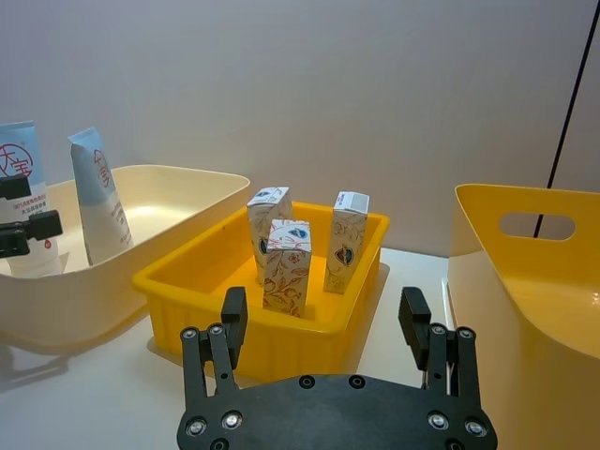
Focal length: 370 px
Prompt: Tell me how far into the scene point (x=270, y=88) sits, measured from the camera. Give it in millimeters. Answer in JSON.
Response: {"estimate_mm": 511}

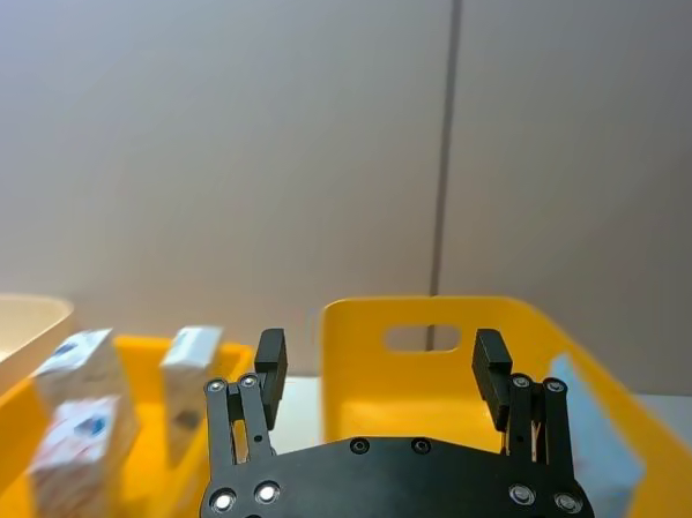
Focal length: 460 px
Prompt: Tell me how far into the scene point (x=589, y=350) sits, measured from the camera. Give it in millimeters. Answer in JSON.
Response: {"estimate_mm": 484}

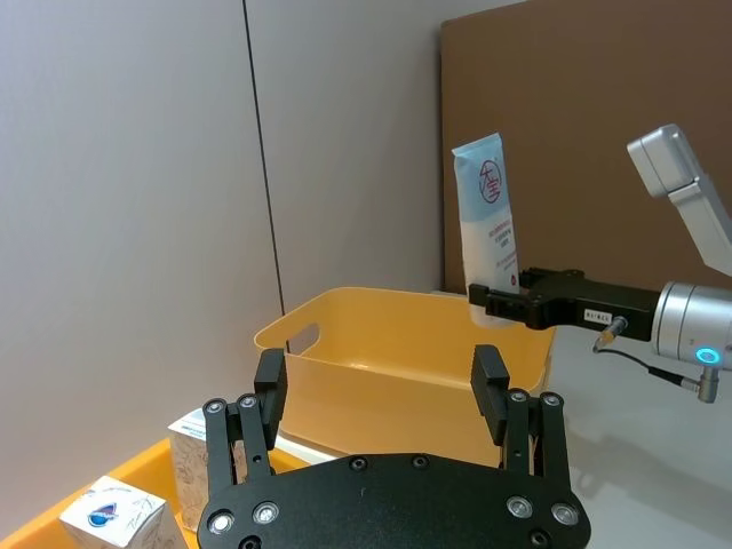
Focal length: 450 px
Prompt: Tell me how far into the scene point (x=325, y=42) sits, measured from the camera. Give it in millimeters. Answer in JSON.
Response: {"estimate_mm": 589}

